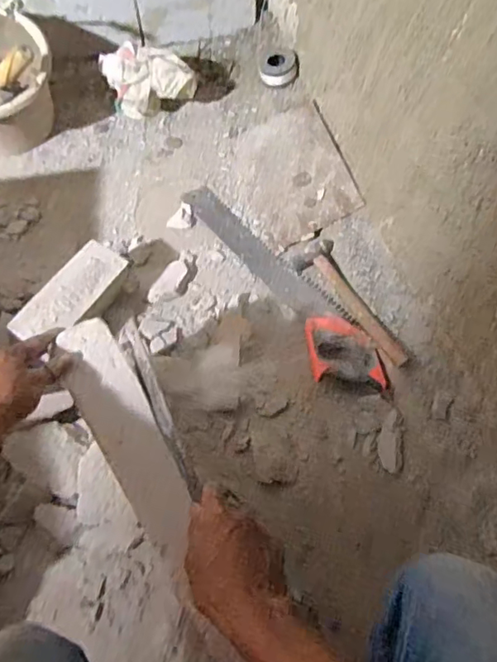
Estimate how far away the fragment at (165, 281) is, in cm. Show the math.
Opposite edges: (185, 261), (151, 304)
Physical span ≈ 10.1 cm
Span in the image = √((185 − 151)² + (304 − 261)²) = 55 px
Focal length ≈ 550 px
Depth = focal length × physical span ÷ span in the image = 550 × 10.1 ÷ 55 = 101.0 cm
